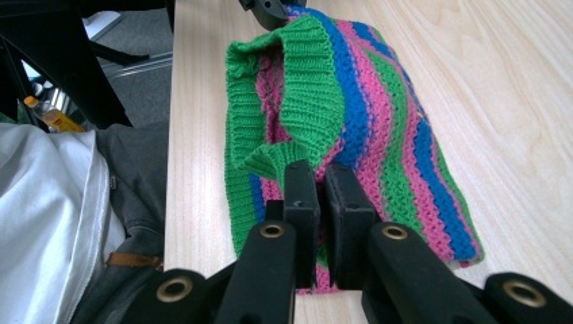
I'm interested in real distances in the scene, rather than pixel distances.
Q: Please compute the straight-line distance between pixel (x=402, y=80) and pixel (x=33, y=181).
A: Roughly 310mm in a straight line.
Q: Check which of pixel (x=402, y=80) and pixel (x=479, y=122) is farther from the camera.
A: Pixel (x=479, y=122) is more distant.
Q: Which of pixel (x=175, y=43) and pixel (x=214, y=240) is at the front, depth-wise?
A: I'd say pixel (x=214, y=240).
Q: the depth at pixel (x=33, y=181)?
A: Pixel (x=33, y=181) sits about 259mm away.
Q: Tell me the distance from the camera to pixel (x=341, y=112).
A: Looks like 98mm.
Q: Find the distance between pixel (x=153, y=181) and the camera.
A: Its depth is about 324mm.
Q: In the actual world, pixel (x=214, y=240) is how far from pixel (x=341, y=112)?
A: Somewhere around 129mm.
